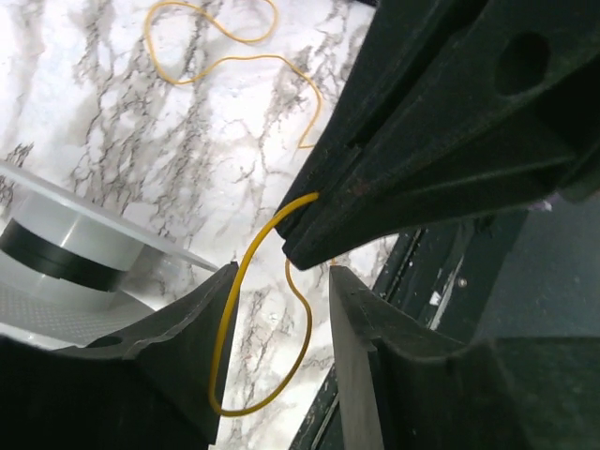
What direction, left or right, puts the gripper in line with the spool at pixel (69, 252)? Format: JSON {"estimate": "left"}
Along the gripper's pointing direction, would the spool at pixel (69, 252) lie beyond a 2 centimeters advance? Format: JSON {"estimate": true}
